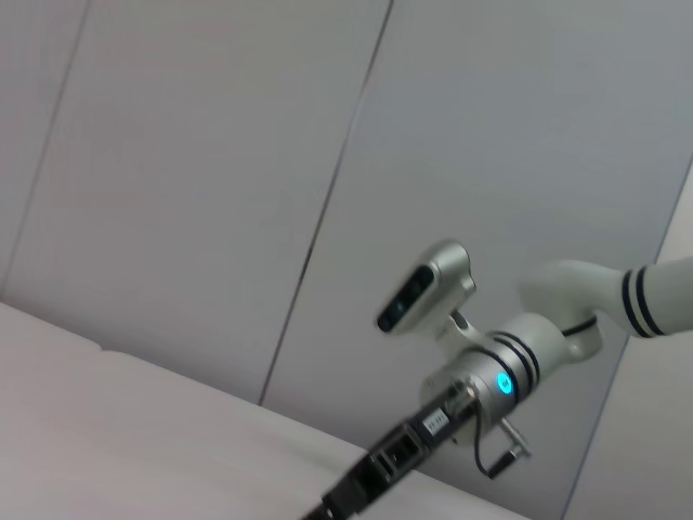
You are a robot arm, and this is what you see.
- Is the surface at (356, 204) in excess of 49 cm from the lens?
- Yes.
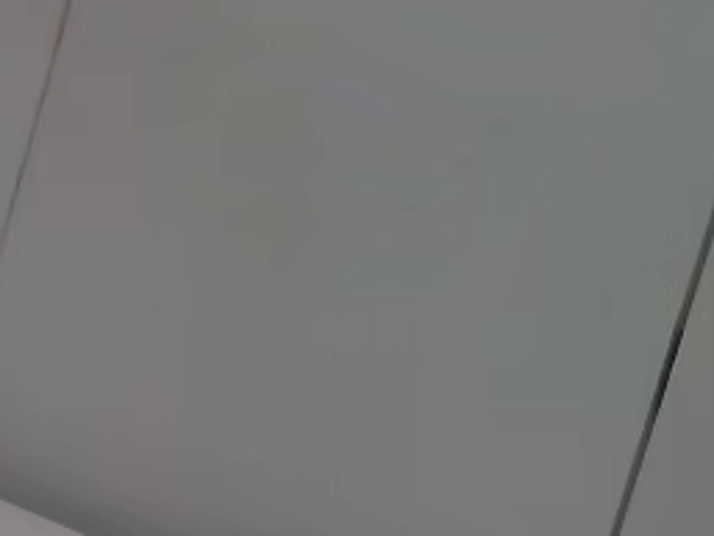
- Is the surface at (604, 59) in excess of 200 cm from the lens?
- No.
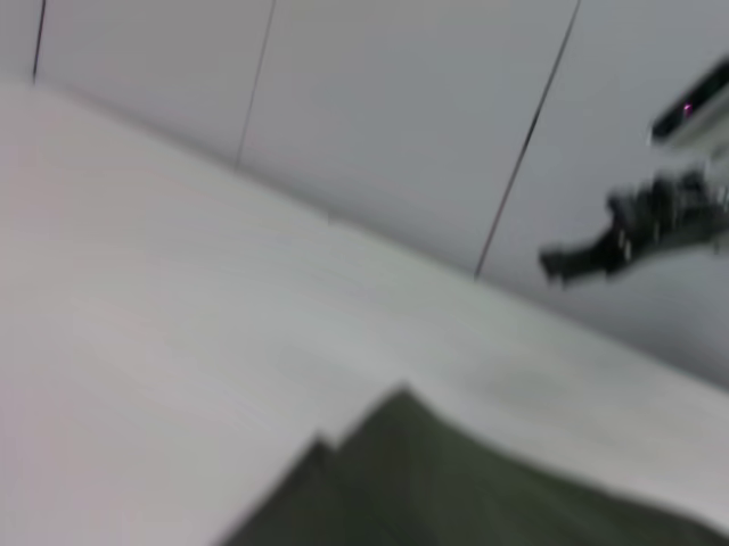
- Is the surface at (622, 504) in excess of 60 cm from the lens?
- No.
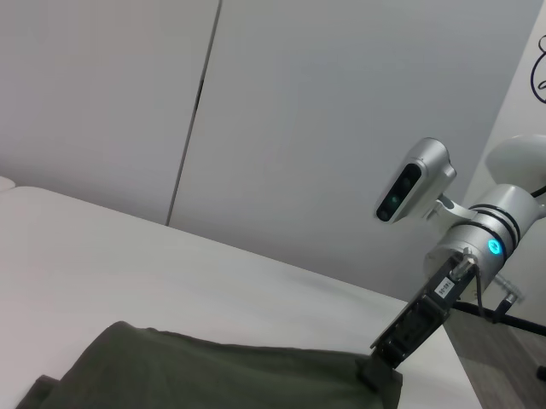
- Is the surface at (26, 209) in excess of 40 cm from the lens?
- Yes.
